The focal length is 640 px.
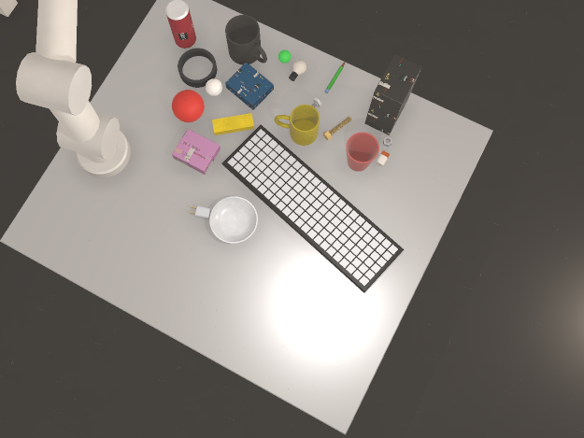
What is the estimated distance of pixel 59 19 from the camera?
1.159 metres

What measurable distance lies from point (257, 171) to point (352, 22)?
1155 mm

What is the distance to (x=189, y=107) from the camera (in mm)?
1440

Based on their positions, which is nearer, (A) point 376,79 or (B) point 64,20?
(B) point 64,20

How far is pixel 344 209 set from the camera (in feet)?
4.702

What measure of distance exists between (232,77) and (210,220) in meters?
0.350

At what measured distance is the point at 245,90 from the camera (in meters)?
1.491

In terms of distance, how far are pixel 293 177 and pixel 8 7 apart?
156.1cm

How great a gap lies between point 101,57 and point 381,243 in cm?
144.4

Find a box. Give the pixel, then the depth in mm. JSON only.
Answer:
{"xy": [249, 86], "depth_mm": 1494}

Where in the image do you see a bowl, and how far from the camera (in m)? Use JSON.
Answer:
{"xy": [234, 219], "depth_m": 1.438}

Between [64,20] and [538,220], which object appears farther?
[538,220]

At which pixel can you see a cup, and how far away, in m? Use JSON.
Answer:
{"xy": [362, 150], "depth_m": 1.476}

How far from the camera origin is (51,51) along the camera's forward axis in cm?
113.0

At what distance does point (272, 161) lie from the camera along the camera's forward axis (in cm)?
146.2

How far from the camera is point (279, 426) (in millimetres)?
2021

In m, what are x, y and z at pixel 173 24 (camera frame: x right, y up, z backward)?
(-0.270, 0.442, -1.446)

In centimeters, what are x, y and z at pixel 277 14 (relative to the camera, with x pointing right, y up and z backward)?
(-5.6, 76.3, -238.9)

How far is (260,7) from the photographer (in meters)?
2.395

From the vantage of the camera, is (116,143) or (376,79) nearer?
(116,143)
